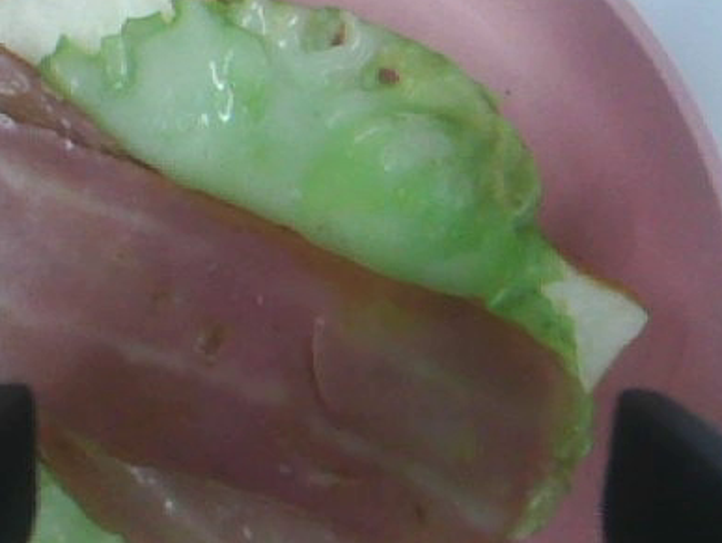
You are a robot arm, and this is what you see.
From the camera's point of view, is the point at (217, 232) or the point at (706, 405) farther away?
The point at (706, 405), it's more distant.
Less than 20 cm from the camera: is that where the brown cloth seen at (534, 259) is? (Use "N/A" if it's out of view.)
N/A
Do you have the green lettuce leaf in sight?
Yes
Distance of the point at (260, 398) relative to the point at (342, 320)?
Around 1.9 cm, point to point.
